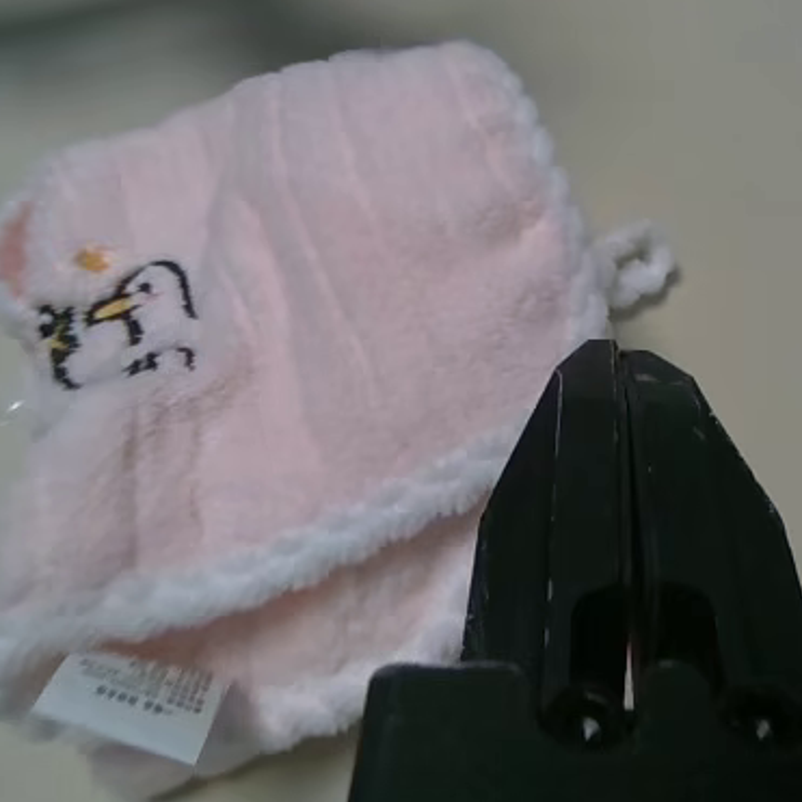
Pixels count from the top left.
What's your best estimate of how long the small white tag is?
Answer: In real life, the small white tag is about 2.8 centimeters long.
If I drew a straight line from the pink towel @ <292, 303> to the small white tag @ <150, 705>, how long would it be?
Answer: The distance from the pink towel @ <292, 303> to the small white tag @ <150, 705> is 7.8 centimeters.
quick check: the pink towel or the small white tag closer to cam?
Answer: When the pink towel and the small white tag are compared by distance to the camera, the closer is the small white tag.
